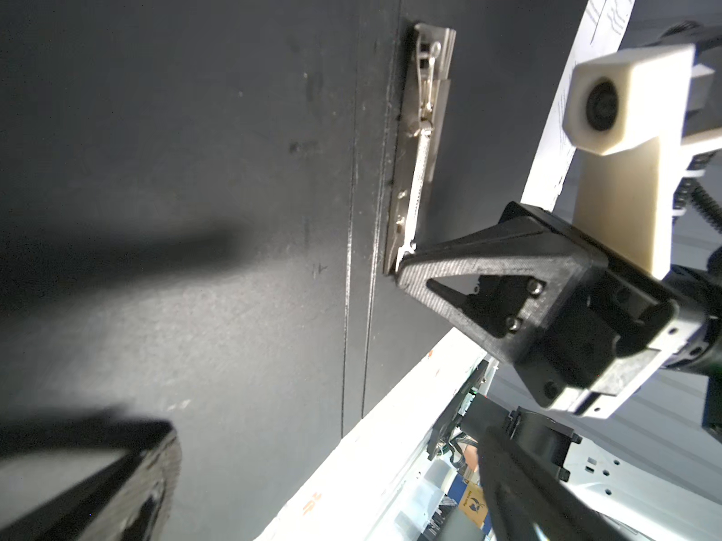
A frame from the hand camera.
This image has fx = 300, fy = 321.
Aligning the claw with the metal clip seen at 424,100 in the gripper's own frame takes 4.0 centimeters right and 9.0 centimeters up.
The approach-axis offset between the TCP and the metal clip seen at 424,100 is 7.4 centimeters.
